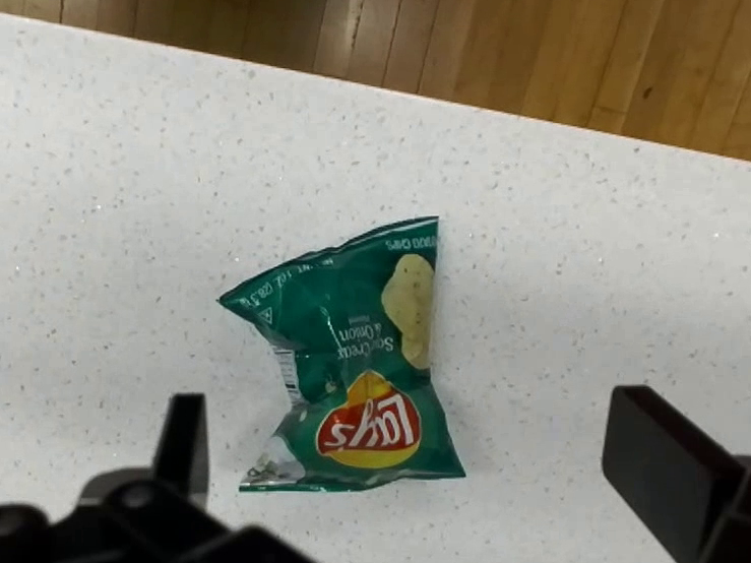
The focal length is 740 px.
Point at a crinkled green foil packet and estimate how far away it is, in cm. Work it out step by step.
Position in the image: (358, 358)
Edge pixels: (326, 248), (355, 491)
Size in pixels = √((355 − 326)² + (491 − 248)²) = 245 px
Real size ≈ 13.3 cm
Depth = focal length × real size / size in pixels = 740 × 13.3 / 245 = 40.2 cm
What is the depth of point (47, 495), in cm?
46.6
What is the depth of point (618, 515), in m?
0.474
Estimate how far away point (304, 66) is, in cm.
118.8
